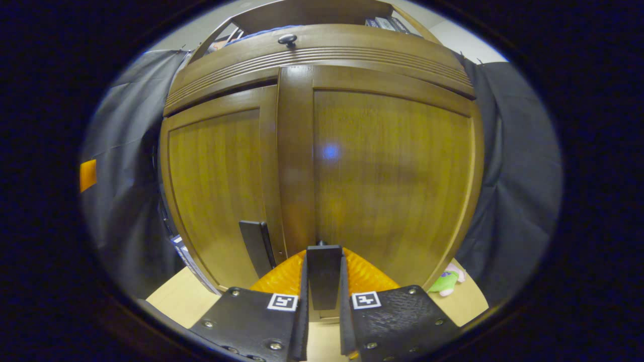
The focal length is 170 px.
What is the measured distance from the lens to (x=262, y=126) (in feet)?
0.535

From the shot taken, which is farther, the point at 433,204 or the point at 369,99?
the point at 433,204

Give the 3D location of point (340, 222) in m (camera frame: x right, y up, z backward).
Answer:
(0.021, -0.048, -0.178)

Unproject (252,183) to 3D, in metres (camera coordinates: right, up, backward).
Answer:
(-0.086, 0.002, -0.185)

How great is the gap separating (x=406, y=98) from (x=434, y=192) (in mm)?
133

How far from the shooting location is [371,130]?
15.0cm

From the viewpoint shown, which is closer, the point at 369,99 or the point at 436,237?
the point at 369,99

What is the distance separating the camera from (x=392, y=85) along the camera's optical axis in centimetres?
12.9

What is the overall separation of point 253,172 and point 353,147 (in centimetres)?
11.9

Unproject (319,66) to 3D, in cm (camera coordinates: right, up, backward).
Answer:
(-0.3, 13.3, -11.9)

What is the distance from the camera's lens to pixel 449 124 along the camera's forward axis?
0.470 ft

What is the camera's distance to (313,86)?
12.7 centimetres

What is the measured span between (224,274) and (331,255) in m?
0.305

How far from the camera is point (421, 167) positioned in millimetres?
161

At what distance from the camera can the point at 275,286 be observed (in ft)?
0.268

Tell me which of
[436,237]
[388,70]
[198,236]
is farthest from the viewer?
[198,236]

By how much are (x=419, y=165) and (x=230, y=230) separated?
279 mm

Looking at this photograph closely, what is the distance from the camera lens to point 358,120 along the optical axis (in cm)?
14.6

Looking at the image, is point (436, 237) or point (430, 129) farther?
point (436, 237)

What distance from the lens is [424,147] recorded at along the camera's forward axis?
0.154 metres

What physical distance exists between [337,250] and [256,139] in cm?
15.8

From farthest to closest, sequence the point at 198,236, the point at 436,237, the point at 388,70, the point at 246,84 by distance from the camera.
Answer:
the point at 198,236 > the point at 436,237 > the point at 246,84 > the point at 388,70

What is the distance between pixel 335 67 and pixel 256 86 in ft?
0.356
